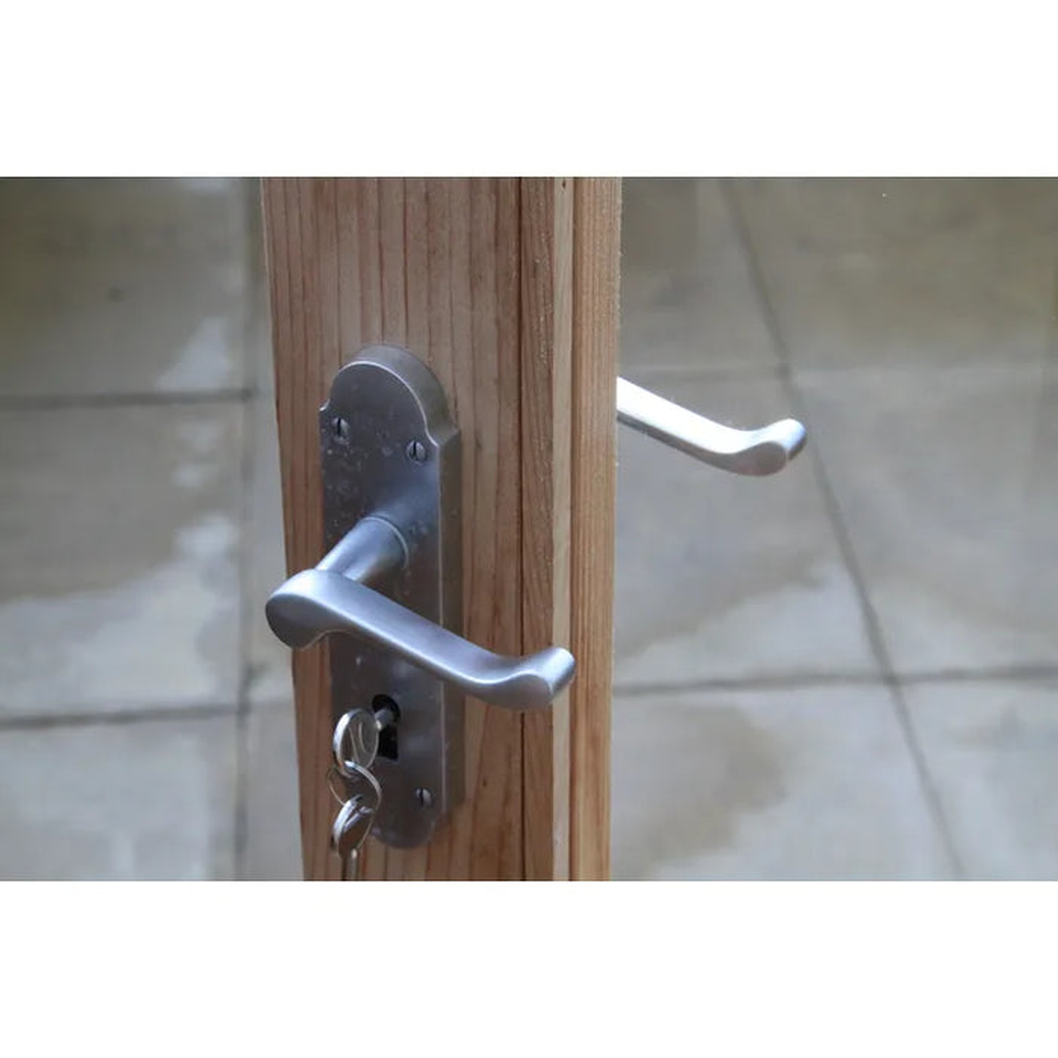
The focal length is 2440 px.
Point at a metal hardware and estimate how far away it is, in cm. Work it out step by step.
Position in the image: (402, 587)
Opposite edges: (366, 351), (430, 836)
Size in the image = √((430 - 366)² + (836 - 351)²) = 489 px
Actual size ≈ 16.3 cm
Distance = focal length × actual size / size in the image = 2440 × 16.3 / 489 = 81.3 cm
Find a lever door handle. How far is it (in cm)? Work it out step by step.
Position in the image: (404, 626)
Opposite edges: (295, 575), (558, 692)
Size in the image = √((558 - 295)² + (692 - 575)²) = 288 px
Actual size ≈ 9.2 cm
Distance = focal length × actual size / size in the image = 2440 × 9.2 / 288 = 77.9 cm
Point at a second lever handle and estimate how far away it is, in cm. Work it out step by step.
Position in the image: (709, 433)
Opposite edges: (617, 407), (792, 457)
Size in the image = √((792 - 617)² + (457 - 407)²) = 182 px
Actual size ≈ 6.7 cm
Distance = focal length × actual size / size in the image = 2440 × 6.7 / 182 = 89.8 cm
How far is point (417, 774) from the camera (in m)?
0.86
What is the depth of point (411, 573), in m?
0.82
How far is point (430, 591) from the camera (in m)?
0.82
